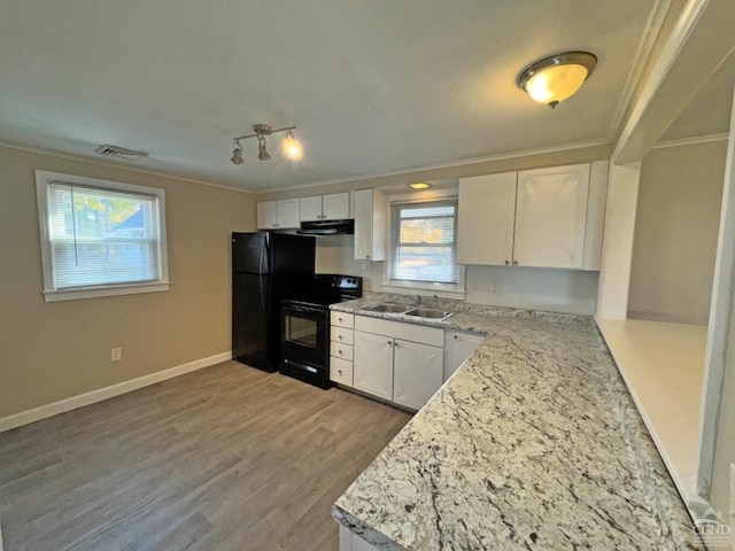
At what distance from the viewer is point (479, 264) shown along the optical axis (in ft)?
8.70

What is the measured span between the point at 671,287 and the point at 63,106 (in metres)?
4.13

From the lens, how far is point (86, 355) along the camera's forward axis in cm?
287

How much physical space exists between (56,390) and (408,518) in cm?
356

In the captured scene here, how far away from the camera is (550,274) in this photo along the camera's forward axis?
2.57 meters

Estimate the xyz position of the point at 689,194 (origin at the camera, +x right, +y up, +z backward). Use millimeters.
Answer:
(2237, 562, -2086)

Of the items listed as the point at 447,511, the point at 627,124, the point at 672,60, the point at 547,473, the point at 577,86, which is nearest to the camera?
the point at 447,511

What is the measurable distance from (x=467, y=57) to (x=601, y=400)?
60.0 inches

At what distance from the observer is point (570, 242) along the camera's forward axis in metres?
2.27

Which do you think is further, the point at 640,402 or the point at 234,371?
the point at 234,371

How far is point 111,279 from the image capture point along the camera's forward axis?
9.96 feet

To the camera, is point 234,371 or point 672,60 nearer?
point 672,60

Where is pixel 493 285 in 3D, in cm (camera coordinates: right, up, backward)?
(119, -9, -285)

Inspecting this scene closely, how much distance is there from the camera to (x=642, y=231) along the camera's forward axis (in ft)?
7.30

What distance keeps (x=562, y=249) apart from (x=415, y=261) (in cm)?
144

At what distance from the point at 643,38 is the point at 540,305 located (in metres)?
1.94

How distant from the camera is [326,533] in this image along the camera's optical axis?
63.2 inches

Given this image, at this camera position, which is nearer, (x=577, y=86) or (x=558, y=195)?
(x=577, y=86)

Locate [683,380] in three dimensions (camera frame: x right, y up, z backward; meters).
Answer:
(1.30, -0.43, -1.23)

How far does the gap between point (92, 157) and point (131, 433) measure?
2471 mm

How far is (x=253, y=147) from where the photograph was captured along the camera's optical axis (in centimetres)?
239

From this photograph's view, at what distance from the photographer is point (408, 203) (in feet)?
11.1

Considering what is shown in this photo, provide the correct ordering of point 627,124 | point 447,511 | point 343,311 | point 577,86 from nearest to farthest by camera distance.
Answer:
point 447,511
point 577,86
point 627,124
point 343,311
